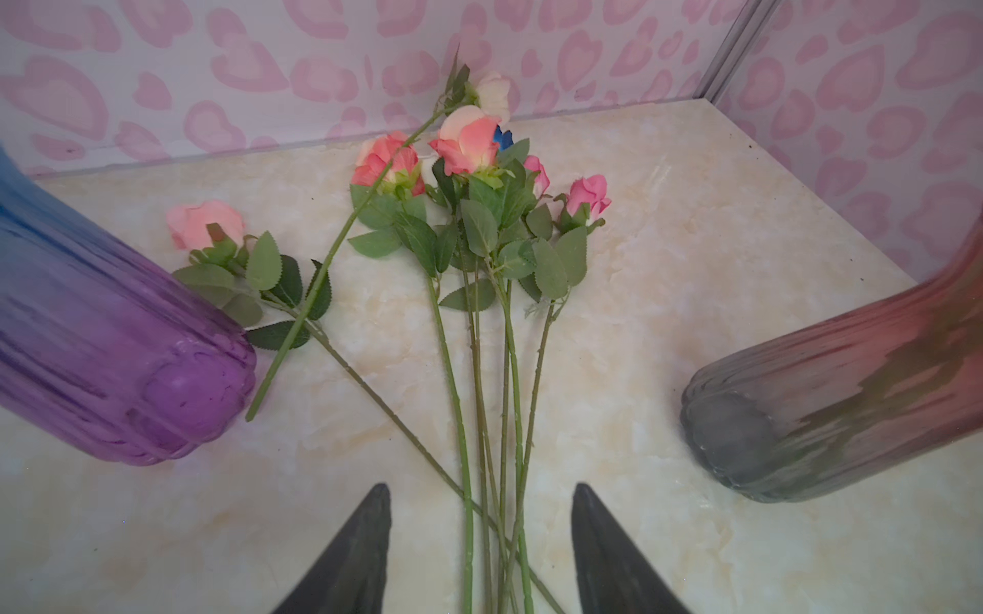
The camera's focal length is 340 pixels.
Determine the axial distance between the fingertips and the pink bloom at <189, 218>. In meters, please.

0.235 meters

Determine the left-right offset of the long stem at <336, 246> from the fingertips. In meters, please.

0.126 meters left

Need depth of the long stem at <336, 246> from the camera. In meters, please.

0.313 meters

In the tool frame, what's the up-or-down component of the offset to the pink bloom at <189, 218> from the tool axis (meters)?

0.019 meters up

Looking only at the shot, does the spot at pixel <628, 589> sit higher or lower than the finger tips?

lower

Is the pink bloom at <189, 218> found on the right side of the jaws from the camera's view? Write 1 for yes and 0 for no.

0

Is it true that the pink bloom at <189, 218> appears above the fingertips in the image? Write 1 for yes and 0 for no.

1

